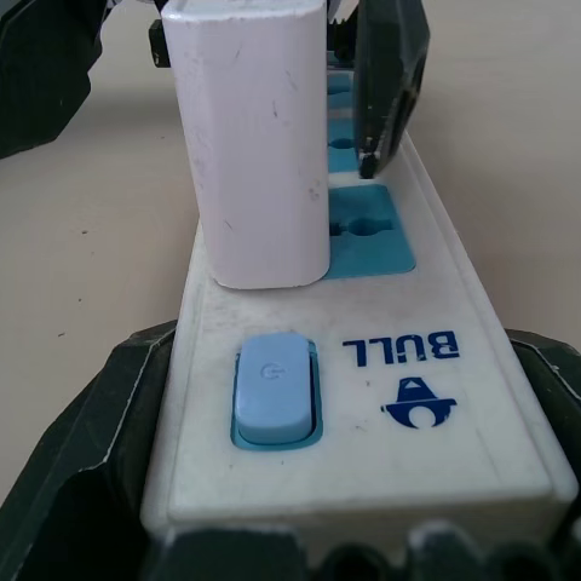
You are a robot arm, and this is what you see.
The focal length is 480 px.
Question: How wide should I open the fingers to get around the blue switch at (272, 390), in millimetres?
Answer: approximately 11 millimetres

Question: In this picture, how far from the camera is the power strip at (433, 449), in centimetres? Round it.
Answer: approximately 6 centimetres

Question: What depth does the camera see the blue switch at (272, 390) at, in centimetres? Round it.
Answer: approximately 7 centimetres

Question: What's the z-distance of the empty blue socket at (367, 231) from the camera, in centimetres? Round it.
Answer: approximately 11 centimetres

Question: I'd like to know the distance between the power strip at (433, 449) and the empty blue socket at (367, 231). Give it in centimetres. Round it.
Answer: approximately 5 centimetres

